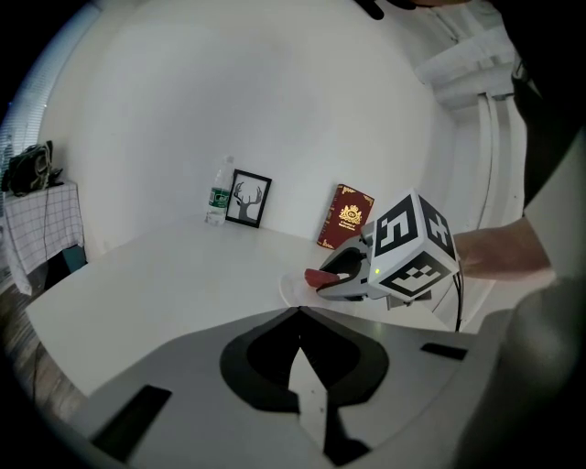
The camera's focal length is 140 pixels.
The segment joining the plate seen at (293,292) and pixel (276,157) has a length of 48.1cm.
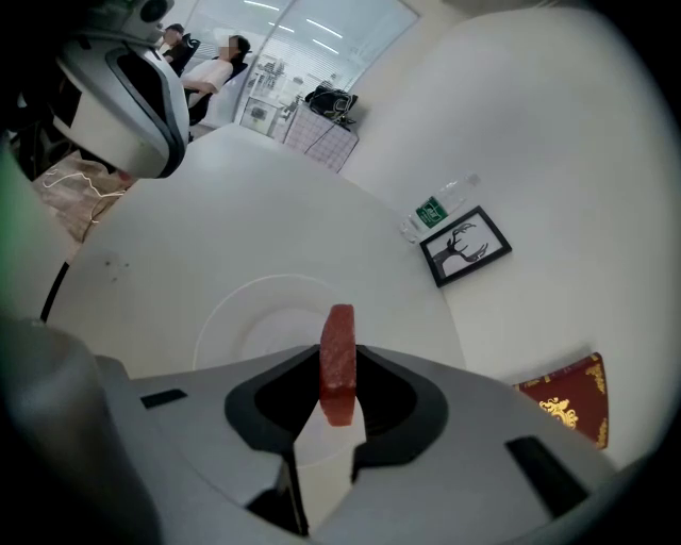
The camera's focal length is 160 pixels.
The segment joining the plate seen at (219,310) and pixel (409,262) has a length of 34.5cm.
